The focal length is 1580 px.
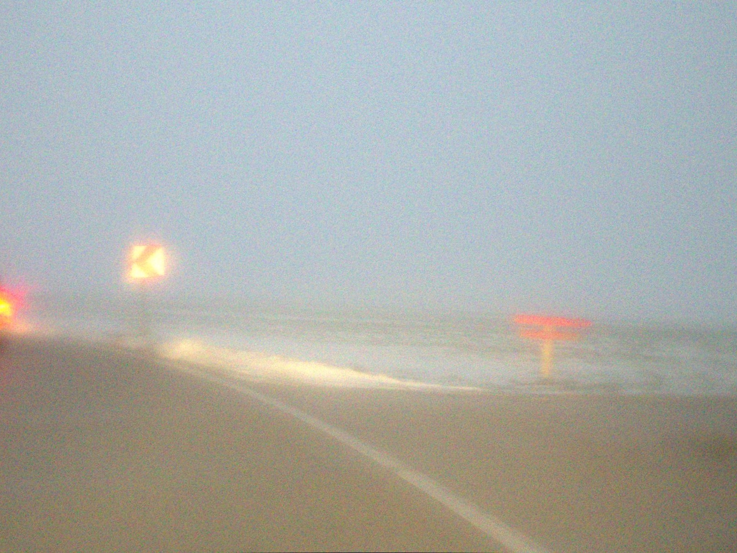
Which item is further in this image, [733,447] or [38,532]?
[733,447]

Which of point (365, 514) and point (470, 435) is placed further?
point (470, 435)

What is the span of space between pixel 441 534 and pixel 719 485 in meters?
2.60

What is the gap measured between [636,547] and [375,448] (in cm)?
436

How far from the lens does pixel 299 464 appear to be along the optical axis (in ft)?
38.9

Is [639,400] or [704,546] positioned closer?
[704,546]

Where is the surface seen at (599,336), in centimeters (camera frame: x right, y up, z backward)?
(325, -84, -2226)

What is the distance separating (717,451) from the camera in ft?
41.6

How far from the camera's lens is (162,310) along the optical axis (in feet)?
81.9

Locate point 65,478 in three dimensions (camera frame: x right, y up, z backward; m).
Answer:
(-2.18, -1.44, -11.32)

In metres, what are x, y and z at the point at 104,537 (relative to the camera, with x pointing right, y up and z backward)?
(-1.49, -1.46, -8.89)

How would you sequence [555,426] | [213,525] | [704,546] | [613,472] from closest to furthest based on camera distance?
[704,546]
[213,525]
[613,472]
[555,426]

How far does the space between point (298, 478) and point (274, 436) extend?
2.43 meters

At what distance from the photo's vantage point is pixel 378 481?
11.0 metres

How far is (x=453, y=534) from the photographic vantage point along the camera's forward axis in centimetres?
891

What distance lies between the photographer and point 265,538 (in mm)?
8803

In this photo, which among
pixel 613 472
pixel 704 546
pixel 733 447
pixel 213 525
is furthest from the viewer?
pixel 733 447

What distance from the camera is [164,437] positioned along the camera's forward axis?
530 inches

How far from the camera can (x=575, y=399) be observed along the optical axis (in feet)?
65.5

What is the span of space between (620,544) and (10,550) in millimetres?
3293

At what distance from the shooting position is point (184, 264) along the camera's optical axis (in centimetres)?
2496

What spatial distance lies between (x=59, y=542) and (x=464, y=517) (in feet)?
7.96

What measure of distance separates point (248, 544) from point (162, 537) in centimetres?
55
